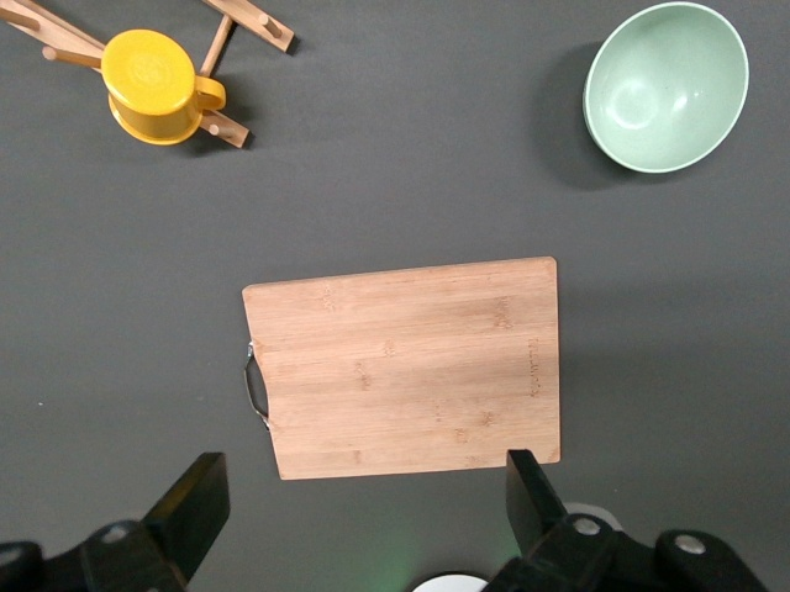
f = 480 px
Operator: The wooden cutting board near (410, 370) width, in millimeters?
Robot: about 322 mm
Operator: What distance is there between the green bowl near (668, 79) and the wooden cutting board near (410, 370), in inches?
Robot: about 14.9 in
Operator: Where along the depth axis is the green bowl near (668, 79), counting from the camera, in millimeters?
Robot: about 439 mm
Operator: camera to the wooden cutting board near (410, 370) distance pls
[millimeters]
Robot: about 526 mm
